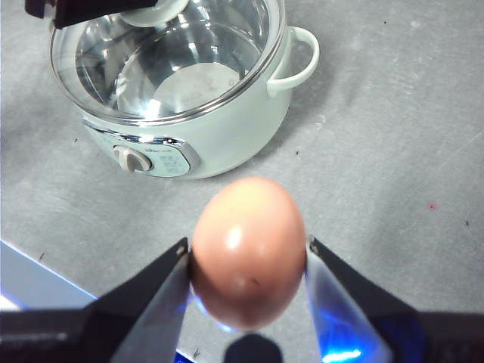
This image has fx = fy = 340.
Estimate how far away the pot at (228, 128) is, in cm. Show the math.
Real size ≈ 22.1 cm
Edges: (80, 109), (315, 68)
Size in the image = sqrt((315 - 80)^2 + (109 - 68)^2) = 239 px
Depth = focal length * real size / size in the image = 340 * 22.1 / 239 = 31.4 cm
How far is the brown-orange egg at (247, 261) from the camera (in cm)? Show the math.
Real size ≈ 5.3 cm
Edges: (246, 330), (250, 177)
Size in the image = sqrt((250 - 246)^2 + (330 - 177)^2) = 153 px
Depth = focal length * real size / size in the image = 340 * 5.3 / 153 = 11.8 cm
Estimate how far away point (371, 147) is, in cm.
41.3
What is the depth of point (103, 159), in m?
0.452
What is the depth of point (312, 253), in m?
0.115
